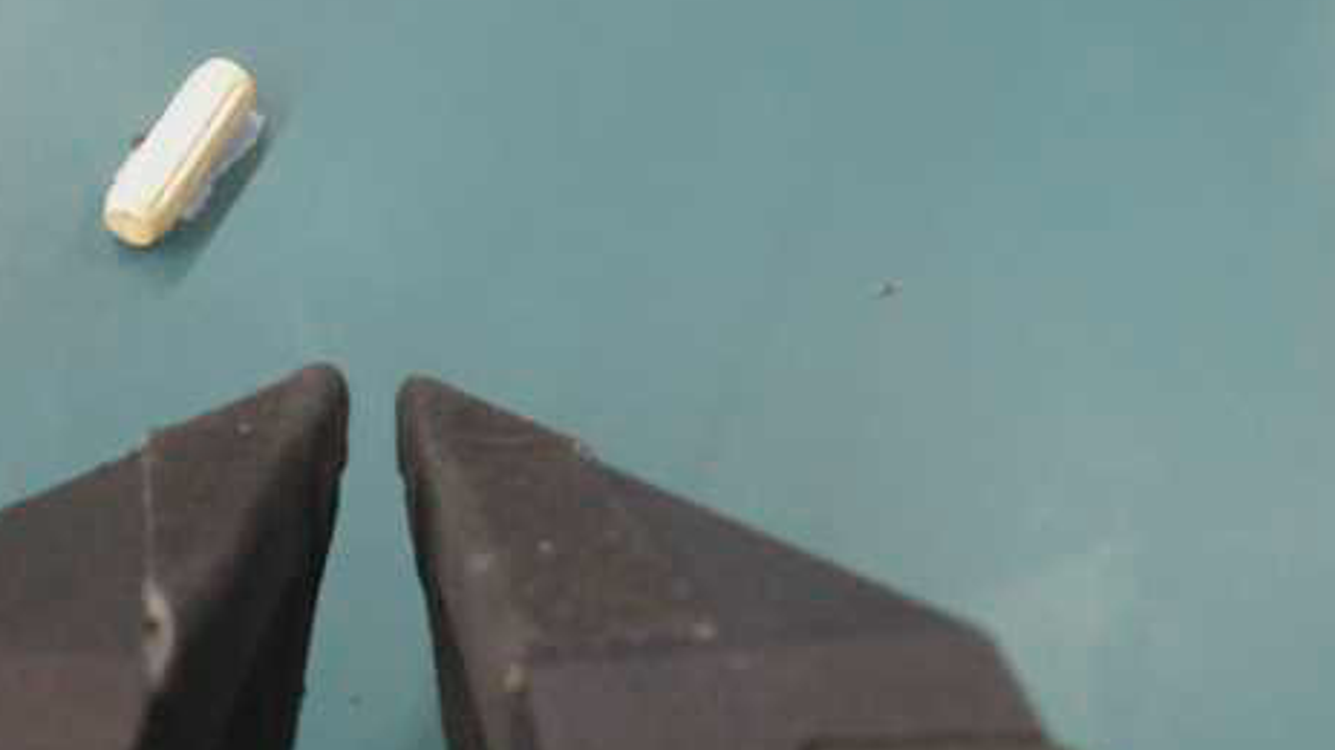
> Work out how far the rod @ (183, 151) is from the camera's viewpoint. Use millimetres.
200 mm
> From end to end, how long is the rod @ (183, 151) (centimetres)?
2.4 cm
